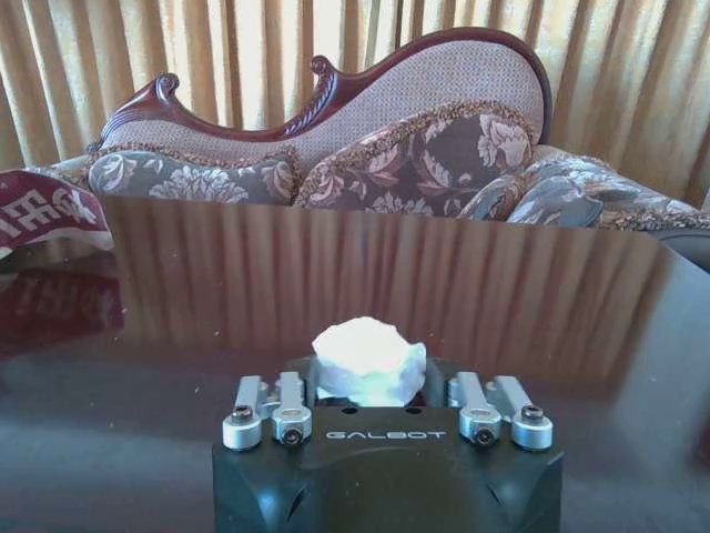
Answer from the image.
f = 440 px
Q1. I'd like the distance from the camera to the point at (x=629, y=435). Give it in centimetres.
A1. The point at (x=629, y=435) lies at roughly 20.6 cm from the camera.

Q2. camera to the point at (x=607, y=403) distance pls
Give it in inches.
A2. The camera is separated from the point at (x=607, y=403) by 8.9 in.

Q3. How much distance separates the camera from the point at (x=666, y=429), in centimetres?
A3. Along the camera's viewing axis, the point at (x=666, y=429) is 21.1 cm out.

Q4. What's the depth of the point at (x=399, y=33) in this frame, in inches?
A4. Measured from the camera, the point at (x=399, y=33) is 75.3 in away.

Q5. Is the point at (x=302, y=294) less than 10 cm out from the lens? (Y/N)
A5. N

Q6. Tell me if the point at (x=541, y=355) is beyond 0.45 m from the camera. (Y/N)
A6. N

